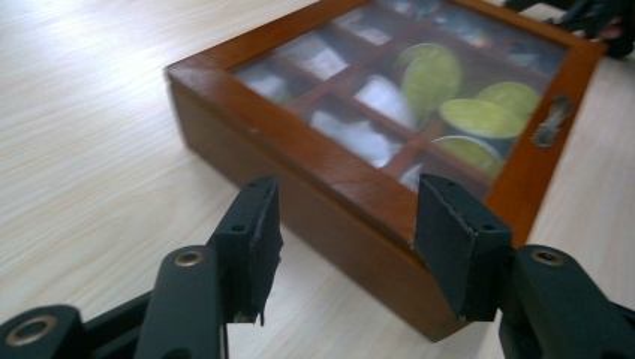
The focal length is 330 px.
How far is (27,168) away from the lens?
199 mm

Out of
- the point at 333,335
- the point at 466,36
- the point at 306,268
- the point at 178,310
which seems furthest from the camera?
the point at 466,36

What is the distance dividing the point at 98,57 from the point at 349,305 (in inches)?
11.03

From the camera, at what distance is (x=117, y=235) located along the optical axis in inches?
7.10

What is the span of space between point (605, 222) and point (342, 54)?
22.3 cm

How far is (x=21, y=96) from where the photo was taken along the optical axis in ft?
0.761

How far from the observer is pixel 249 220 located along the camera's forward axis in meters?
0.078

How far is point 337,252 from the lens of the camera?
6.84 inches

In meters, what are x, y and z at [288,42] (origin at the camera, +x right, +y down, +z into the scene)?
(-0.020, -0.095, 0.224)

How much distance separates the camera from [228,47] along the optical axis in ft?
0.670

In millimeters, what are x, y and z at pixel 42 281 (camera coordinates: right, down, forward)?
(-138, 51, 161)

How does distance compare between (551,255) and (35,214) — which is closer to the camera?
(551,255)

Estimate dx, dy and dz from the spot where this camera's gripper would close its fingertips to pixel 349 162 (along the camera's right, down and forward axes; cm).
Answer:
(0.6, -1.6, 4.3)

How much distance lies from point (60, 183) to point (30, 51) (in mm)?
148

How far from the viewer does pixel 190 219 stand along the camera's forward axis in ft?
0.631

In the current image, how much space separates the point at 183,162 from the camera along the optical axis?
0.216 metres

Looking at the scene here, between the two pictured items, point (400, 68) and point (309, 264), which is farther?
point (400, 68)

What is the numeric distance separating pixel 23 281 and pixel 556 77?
0.343 metres

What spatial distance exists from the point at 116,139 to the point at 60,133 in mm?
36

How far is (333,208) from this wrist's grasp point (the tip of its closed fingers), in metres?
0.040

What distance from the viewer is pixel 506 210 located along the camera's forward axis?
0.153 m

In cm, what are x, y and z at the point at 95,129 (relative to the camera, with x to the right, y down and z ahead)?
(-15.4, -3.5, 22.3)

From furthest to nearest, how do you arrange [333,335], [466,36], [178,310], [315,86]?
[466,36], [315,86], [333,335], [178,310]

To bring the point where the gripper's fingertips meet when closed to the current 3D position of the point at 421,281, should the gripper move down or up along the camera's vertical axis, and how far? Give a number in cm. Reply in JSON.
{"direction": "down", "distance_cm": 3.8}

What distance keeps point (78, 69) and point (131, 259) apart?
180 millimetres

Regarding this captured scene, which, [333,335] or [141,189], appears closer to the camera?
[333,335]

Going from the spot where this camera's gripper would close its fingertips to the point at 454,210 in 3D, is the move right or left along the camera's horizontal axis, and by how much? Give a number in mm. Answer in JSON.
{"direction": "right", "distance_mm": 24}
